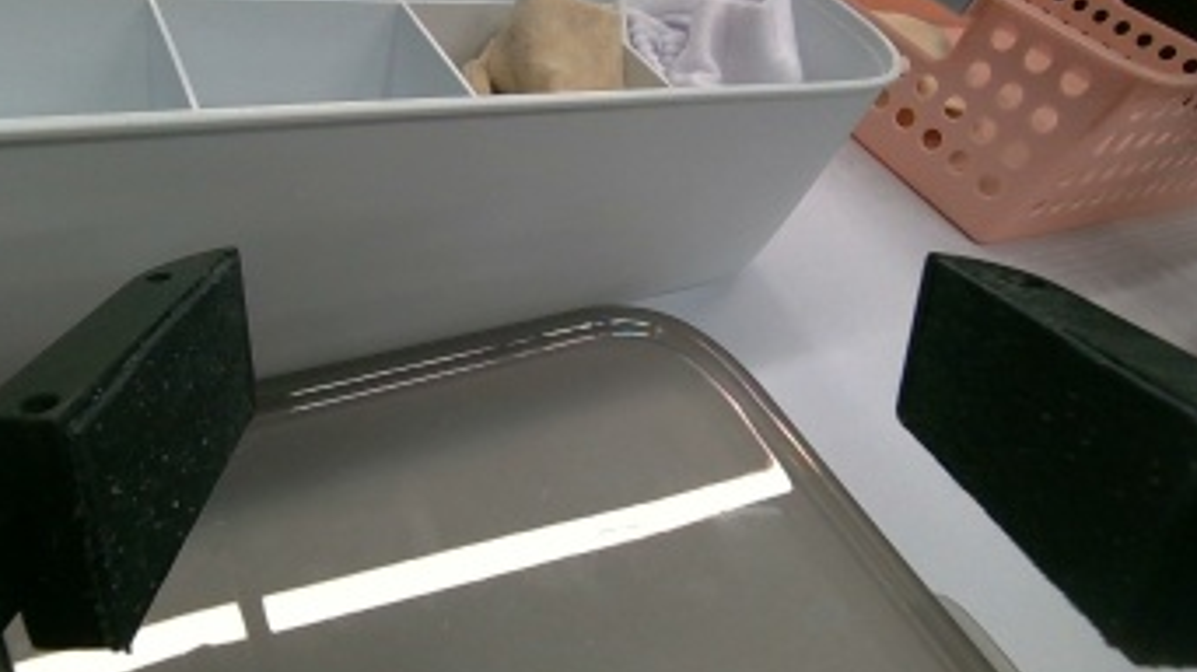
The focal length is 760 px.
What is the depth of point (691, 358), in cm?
20.8
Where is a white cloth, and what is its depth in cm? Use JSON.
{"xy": [708, 15], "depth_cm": 22.5}
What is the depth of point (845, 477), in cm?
19.9
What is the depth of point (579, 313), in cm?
20.7
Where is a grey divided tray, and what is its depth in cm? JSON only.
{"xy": [110, 57], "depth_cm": 17.4}
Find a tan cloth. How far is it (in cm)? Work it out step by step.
Pixel: (554, 54)
Opposite edges: (491, 40), (621, 40)
Size in the image = 621 - 491 = 130 px
True size ≈ 3.7 cm
Depth = focal length × true size / size in the image = 760 × 3.7 / 130 = 21.6 cm
